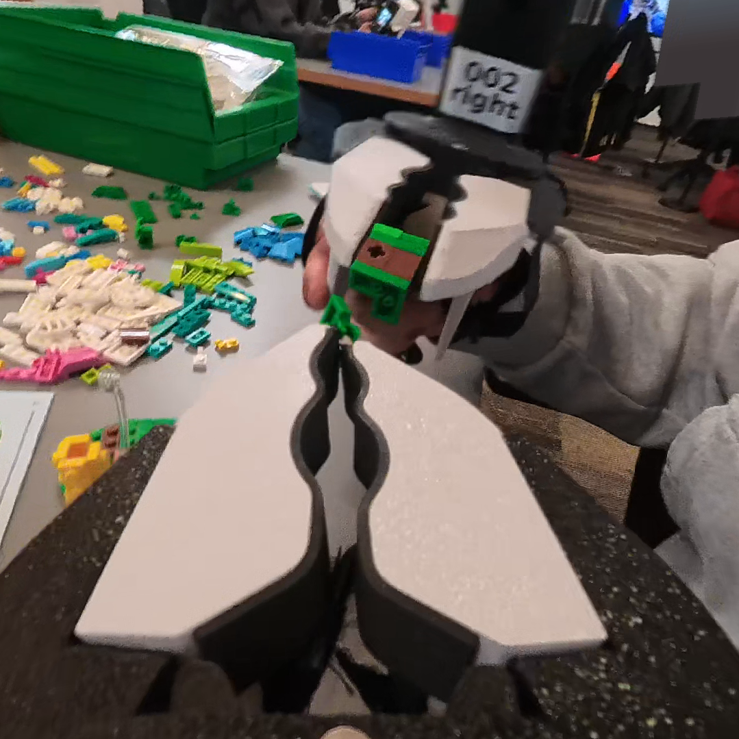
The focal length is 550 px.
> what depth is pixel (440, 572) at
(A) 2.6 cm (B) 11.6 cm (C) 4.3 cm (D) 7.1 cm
D
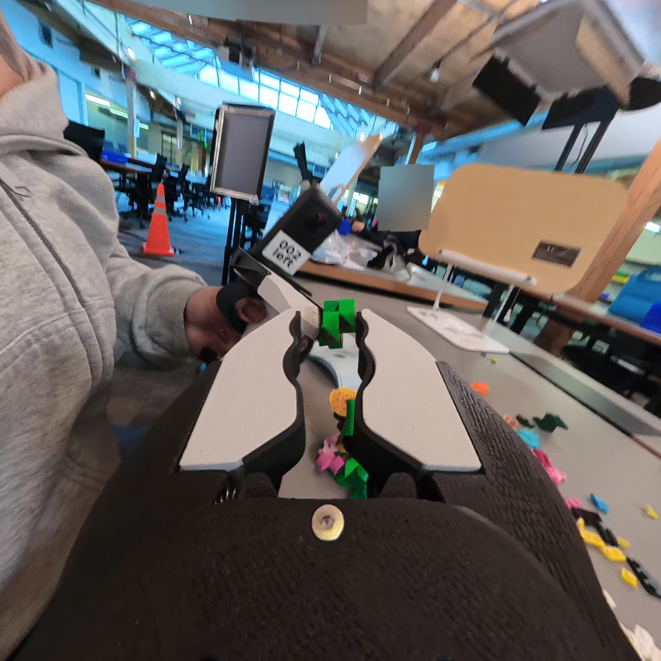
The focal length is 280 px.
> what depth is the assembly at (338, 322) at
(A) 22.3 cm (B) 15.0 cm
B
